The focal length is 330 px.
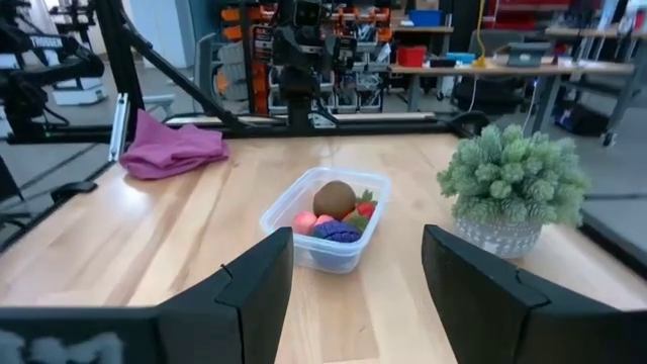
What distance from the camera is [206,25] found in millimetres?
5726

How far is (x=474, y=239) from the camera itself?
0.366 metres

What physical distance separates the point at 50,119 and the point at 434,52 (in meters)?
5.130

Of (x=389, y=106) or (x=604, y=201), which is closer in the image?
(x=604, y=201)

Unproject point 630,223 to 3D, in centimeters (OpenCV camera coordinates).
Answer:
(184.2, 24.1, 195.5)

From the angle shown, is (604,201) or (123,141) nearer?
(123,141)

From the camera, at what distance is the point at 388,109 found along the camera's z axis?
413.0 centimetres

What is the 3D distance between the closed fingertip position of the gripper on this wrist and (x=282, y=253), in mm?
32

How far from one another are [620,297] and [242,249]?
404 mm

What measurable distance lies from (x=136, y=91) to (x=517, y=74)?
2.611m

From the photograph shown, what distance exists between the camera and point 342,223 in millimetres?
374

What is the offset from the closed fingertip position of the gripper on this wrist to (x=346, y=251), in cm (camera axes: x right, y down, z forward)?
(1.0, 4.7, 20.9)

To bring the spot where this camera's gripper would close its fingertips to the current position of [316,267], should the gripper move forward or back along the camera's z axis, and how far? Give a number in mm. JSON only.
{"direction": "forward", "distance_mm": 249}

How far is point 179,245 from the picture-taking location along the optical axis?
15.91 inches

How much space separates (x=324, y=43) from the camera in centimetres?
55.4

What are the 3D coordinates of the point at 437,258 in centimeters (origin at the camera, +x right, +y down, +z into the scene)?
(3.1, 2.1, 9.2)

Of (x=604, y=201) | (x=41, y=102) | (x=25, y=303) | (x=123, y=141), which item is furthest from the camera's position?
(x=604, y=201)

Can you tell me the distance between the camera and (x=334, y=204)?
414 mm

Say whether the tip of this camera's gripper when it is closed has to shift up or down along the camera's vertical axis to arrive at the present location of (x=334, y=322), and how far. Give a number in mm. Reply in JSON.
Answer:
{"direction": "down", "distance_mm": 110}

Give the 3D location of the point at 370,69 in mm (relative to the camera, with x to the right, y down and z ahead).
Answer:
(318, -805, 2290)

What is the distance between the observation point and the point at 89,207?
1.586ft

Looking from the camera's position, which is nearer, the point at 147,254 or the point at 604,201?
the point at 147,254

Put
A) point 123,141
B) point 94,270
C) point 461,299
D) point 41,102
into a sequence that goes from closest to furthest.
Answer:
point 461,299
point 94,270
point 123,141
point 41,102

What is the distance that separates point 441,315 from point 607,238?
1.425 ft

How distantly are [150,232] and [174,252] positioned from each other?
63 mm

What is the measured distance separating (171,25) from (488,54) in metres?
5.086

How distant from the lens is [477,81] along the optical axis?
113.89 inches
